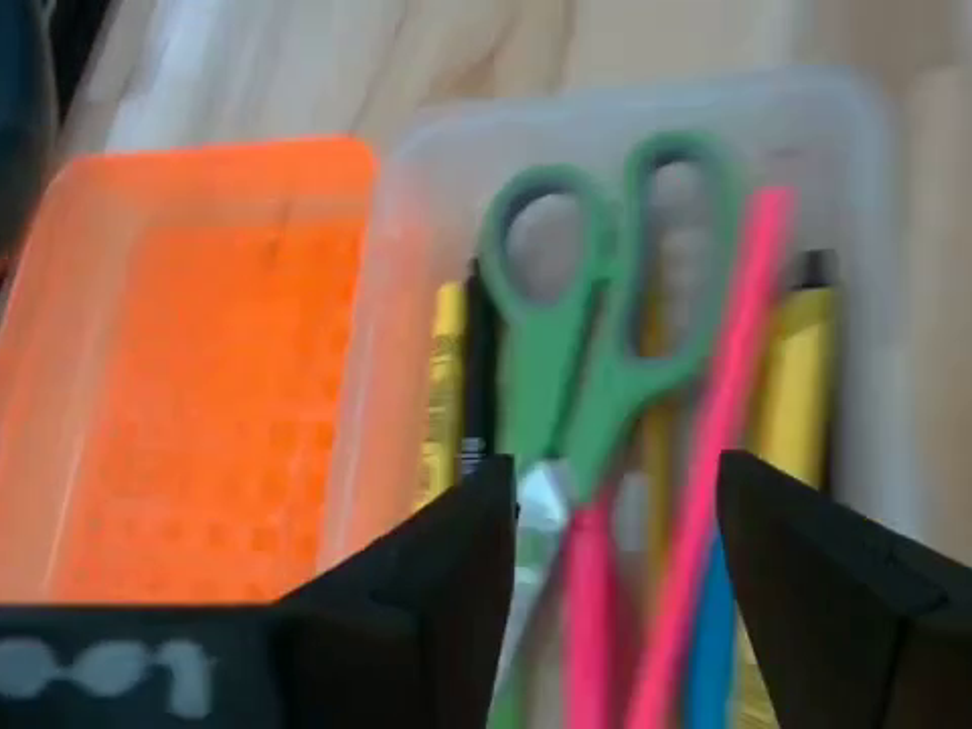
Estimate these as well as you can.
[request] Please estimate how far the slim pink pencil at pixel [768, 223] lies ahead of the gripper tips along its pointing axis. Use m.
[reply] Roughly 0.064 m ahead of the tips.
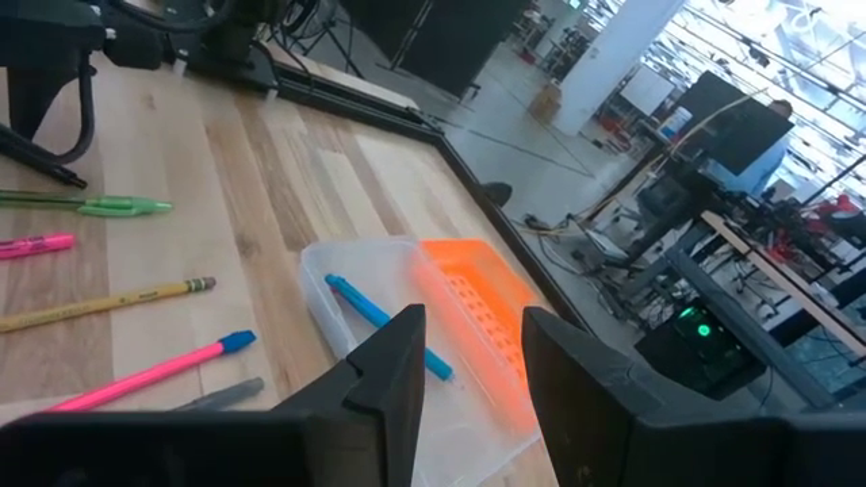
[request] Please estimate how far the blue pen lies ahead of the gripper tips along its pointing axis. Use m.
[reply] Roughly 0.231 m ahead of the tips.
